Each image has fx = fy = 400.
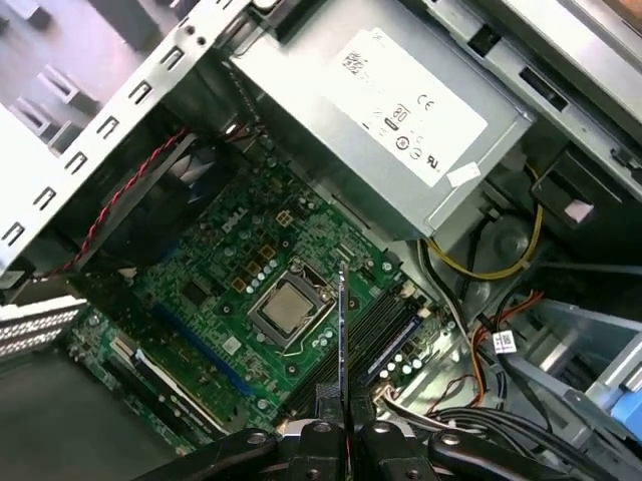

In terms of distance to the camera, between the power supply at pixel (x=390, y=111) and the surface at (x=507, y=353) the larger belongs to the surface at (x=507, y=353).
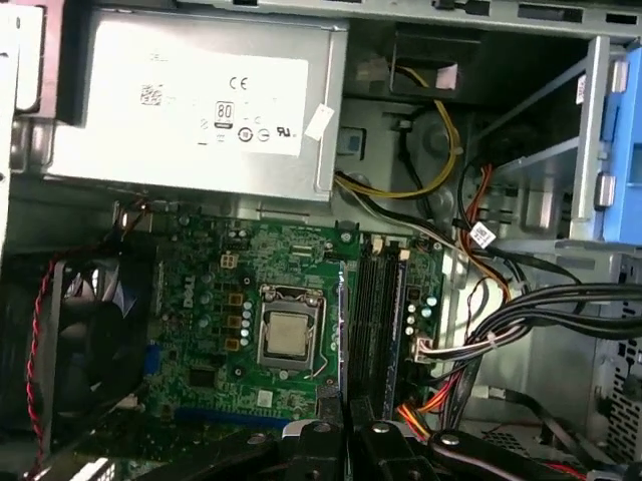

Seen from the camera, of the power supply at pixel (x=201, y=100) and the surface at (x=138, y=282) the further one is the surface at (x=138, y=282).
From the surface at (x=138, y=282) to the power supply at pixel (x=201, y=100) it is fourteen centimetres.
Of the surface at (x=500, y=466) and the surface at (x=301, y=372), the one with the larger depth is the surface at (x=301, y=372).
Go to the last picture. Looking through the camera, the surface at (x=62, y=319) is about nineteen centimetres away.
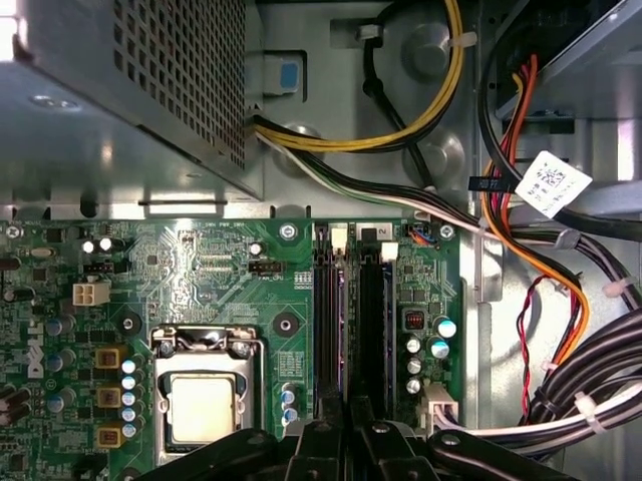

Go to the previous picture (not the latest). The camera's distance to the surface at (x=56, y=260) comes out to nineteen centimetres.
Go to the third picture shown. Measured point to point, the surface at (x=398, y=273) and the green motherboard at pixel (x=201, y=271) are nine centimetres apart.
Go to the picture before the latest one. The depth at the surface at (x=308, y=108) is eighteen centimetres.
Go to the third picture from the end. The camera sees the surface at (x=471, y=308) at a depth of thirty-four centimetres.
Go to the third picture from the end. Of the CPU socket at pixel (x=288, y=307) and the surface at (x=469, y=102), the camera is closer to the surface at (x=469, y=102).
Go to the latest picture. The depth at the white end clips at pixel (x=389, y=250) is seventeen centimetres.
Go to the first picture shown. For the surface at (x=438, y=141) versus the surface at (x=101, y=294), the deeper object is the surface at (x=101, y=294).
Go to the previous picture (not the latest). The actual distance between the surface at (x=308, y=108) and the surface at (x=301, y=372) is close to twenty-two centimetres.
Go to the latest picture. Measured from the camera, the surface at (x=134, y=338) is nineteen centimetres away.
